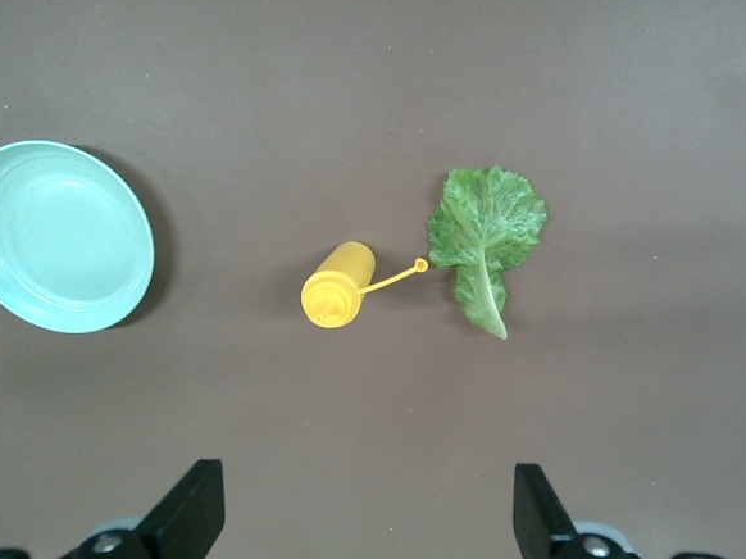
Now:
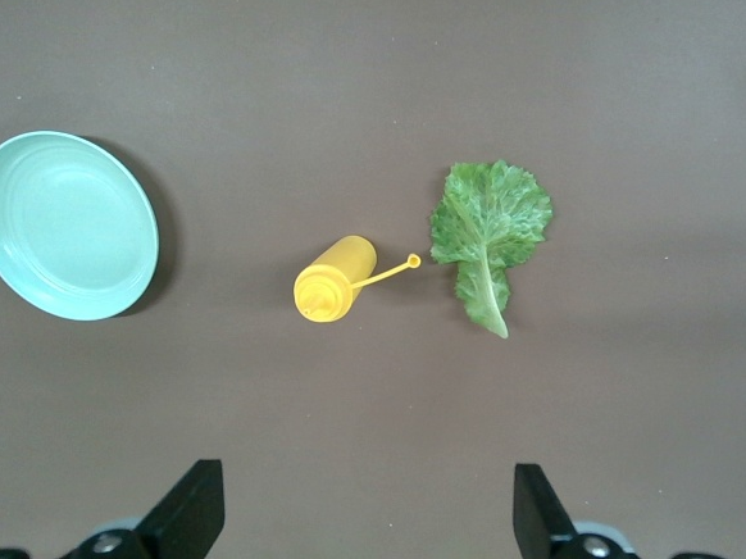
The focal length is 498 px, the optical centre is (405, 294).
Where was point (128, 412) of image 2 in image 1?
[122, 425]
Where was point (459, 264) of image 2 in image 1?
[458, 268]
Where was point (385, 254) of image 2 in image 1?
[384, 259]
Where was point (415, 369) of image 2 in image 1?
[415, 373]
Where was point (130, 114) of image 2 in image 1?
[123, 123]
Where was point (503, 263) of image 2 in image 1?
[500, 266]
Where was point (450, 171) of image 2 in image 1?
[448, 176]
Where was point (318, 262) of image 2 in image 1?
[324, 268]
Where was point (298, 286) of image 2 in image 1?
[306, 293]
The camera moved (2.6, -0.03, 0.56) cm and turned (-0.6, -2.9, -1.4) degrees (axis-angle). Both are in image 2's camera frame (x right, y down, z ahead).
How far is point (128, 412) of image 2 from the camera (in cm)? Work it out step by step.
Same point in image 1: (122, 425)
Lens distortion: small
With the camera's turn undone = (122, 425) rotated by (0.6, 2.9, 1.4) degrees = (152, 410)
Disparity in x = 152 - 128 = 24 px
Pixels from centre = 152 - 405 = -253 px
Depth = (focal length · move right - pixels from centre · move ahead) / disparity = (498 · 2.6 - (-253) · 0.56) / 24 = (1294.8 - (-141.68)) / 24 = 1436.48 / 24 = 59.9 cm
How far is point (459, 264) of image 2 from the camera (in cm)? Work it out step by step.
Same point in image 1: (458, 268)
Lens distortion: small
With the camera's turn undone = (458, 268) rotated by (0.6, 2.9, 1.4) degrees = (484, 264)
Disparity in x = 484 - 459 = 25 px
Pixels from centre = 484 - 405 = 79 px
Depth = (focal length · move right - pixels from centre · move ahead) / disparity = (498 · 2.6 - 79 · 0.56) / 25 = (1294.8 - 44.24) / 25 = 1250.56 / 25 = 50.0 cm
